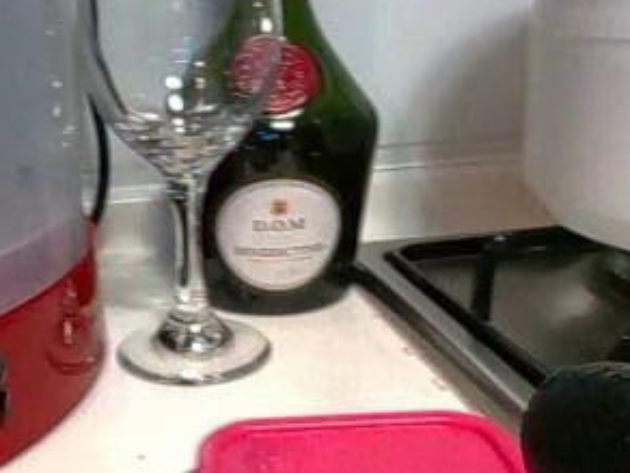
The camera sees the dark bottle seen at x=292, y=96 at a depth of 34.8 cm.
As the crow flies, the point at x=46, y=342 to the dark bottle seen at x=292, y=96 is 13.9 cm.
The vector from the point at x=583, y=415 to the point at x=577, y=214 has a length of 24.2 cm.
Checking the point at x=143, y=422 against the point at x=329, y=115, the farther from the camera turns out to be the point at x=329, y=115.
